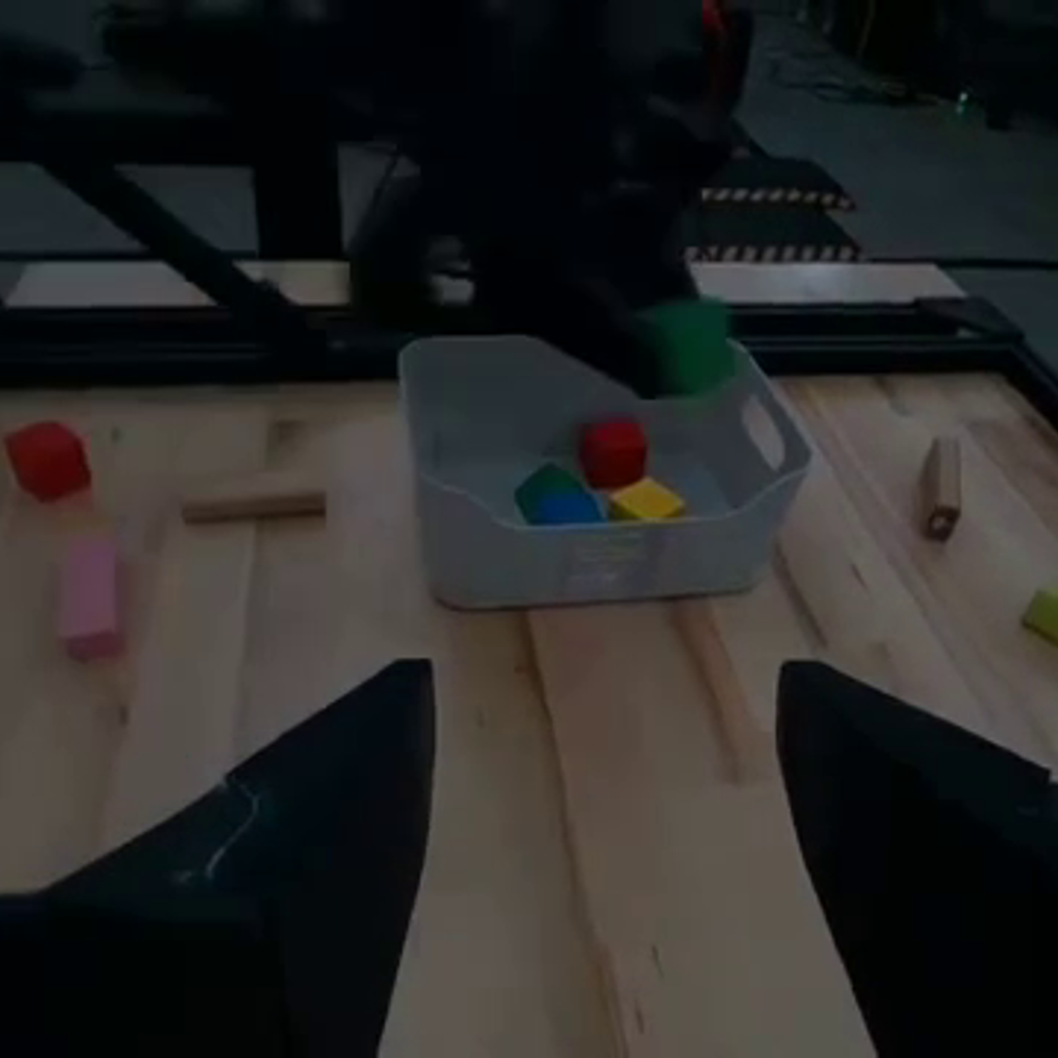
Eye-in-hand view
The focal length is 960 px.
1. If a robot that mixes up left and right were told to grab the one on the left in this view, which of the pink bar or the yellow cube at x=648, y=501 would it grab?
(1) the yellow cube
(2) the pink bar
1
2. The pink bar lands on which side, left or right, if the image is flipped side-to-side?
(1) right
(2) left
1
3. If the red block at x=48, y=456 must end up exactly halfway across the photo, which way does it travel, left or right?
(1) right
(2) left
1
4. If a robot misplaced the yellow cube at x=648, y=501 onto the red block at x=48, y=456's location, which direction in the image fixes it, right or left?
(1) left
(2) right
2
